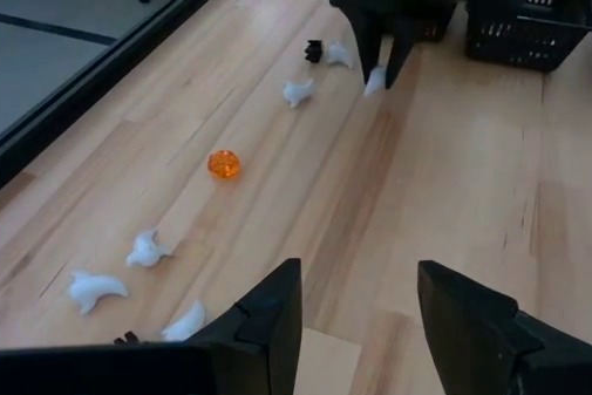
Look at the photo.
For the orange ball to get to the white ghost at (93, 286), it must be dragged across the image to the left.
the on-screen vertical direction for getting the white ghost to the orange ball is up
